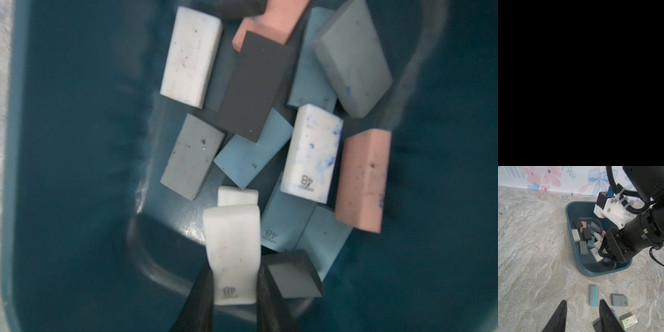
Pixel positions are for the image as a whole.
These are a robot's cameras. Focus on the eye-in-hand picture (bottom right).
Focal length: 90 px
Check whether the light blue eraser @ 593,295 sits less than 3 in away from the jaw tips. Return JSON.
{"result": false}

